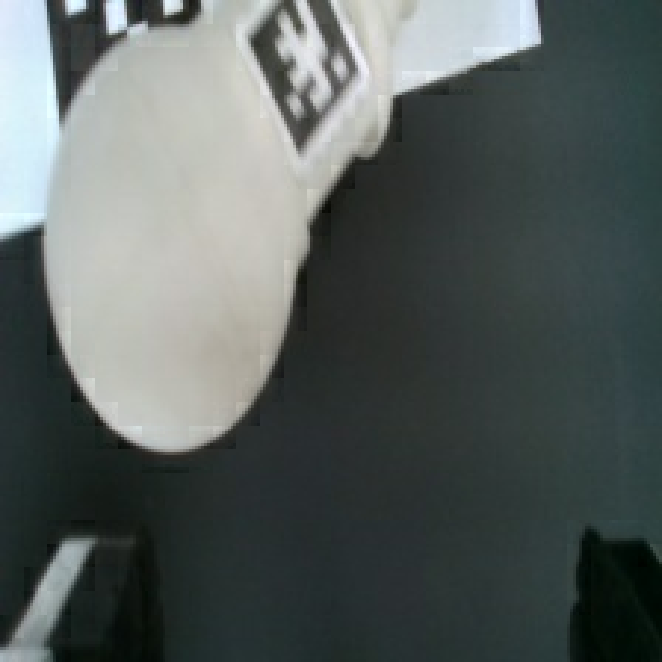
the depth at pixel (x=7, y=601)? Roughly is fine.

Its depth is about 15 cm.

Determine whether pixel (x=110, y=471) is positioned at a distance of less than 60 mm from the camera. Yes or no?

No

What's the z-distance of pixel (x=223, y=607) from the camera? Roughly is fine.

About 15 cm from the camera.

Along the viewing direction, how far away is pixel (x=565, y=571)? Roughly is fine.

Estimated at 16 cm.

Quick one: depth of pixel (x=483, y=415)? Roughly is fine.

Depth: 16 cm.

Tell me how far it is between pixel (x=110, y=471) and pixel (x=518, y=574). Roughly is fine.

Straight line: 14 cm.

